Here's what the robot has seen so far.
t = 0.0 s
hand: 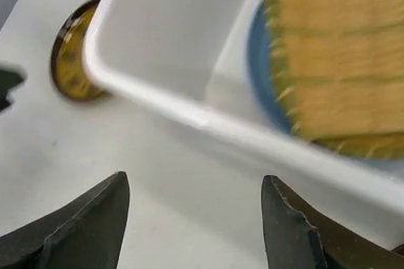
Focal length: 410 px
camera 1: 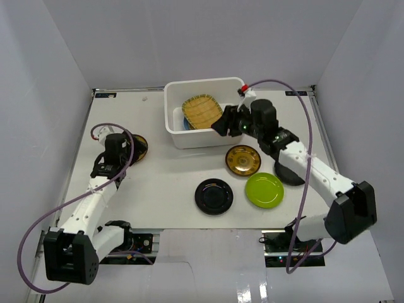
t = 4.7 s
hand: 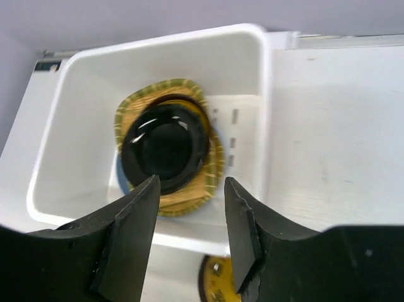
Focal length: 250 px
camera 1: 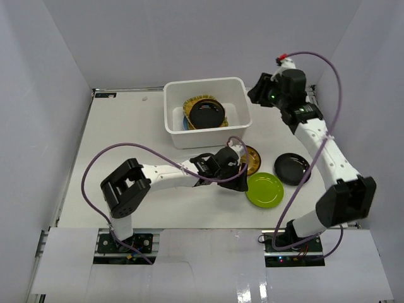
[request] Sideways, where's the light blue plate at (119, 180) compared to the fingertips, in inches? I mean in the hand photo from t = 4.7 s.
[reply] 5.6 to the left
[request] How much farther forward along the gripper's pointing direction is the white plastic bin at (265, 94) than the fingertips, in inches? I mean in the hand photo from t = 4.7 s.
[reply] 5.6
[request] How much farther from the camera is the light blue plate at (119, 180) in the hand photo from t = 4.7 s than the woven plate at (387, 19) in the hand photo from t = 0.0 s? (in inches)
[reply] 5.0
